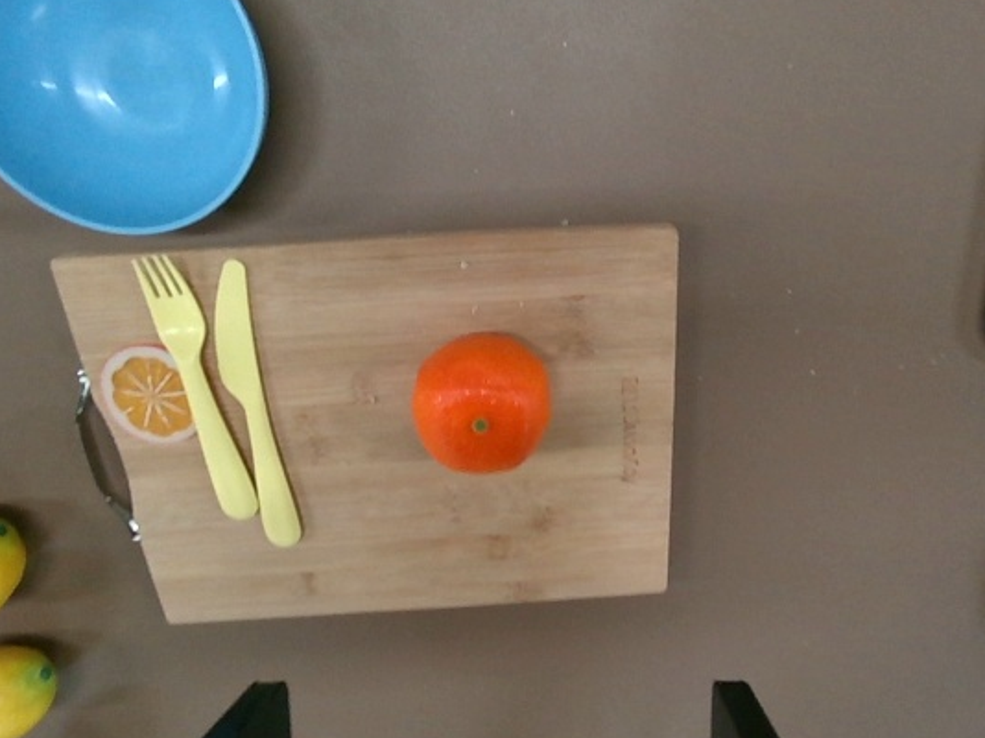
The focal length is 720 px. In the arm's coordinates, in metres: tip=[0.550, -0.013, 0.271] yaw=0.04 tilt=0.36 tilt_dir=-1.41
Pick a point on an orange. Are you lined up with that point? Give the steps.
Orange: at (482, 390)
Going straight down, the gripper lands at: (506, 364)
Offset right in the image ≈ -0.012 m
Offset up in the image ≈ -0.010 m
Image right, in the arm's axes = (cos(yaw), sin(yaw)) = (cos(0.04), sin(0.04)) = (0.999, 0.040)
Image up, in the arm's axes = (-sin(yaw), cos(yaw)) = (-0.040, 0.999)
Move = offset right * image right + offset up * image up = -0.012 * (0.999, 0.040) + (-0.010) * (-0.040, 0.999) = (-0.012, -0.010) m
Goal = tip + move = (0.550, -0.013) + (-0.012, -0.010) = (0.538, -0.023) m
Length of the move = sqrt((-0.012)^2 + (-0.010)^2) = 0.016 m
Lined up (within 0.02 m)? 0.016 < 0.02, so yes
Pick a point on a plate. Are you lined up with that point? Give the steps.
Plate: at (109, 95)
Going straight down, the gripper lands at: (506, 364)
Offset right in the image ≈ -0.184 m
Offset up in the image ≈ 0.126 m
Image right, in the arm's axes = (cos(yaw), sin(yaw)) = (cos(0.04), sin(0.04)) = (0.999, 0.040)
Image up, in the arm's axes = (-sin(yaw), cos(yaw)) = (-0.040, 0.999)
Move = offset right * image right + offset up * image up = -0.184 * (0.999, 0.040) + 0.126 * (-0.040, 0.999) = (-0.189, 0.119) m
Goal = tip + move = (0.550, -0.013) + (-0.189, 0.119) = (0.361, 0.106) m
Length of the move = sqrt((-0.189)^2 + 0.119^2) = 0.223 m
Lined up (within 0.02 m)? 0.223 >= 0.02, so no
